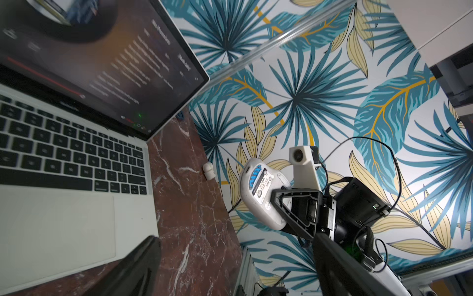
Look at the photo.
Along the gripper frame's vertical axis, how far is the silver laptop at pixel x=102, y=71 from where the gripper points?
up: 0.071 meters
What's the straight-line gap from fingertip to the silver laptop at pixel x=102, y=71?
0.302 meters
